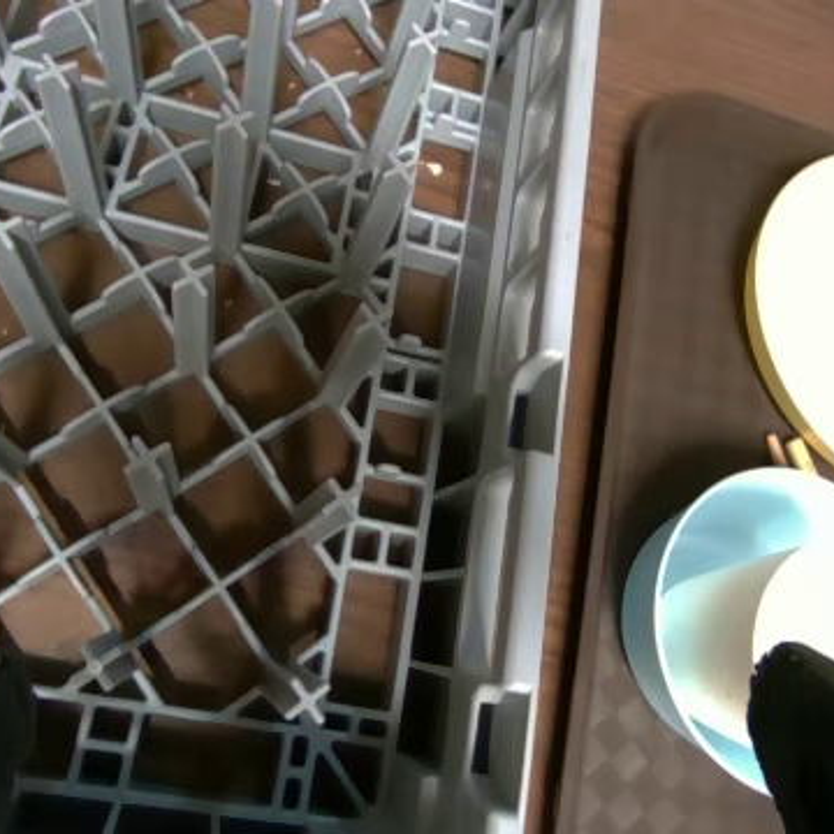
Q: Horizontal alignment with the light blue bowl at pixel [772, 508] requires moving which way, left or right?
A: Pretty sure it's right.
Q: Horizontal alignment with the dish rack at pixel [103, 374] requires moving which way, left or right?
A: Pretty sure it's left.
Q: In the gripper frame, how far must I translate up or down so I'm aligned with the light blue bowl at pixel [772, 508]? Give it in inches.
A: Shift 3.7 in down.
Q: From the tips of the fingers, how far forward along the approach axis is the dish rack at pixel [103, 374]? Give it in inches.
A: 7.7 in.
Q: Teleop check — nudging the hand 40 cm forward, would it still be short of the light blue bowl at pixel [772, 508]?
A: No
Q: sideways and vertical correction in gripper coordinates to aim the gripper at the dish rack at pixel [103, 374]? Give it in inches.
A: It's 4.2 in left and 1.6 in down.
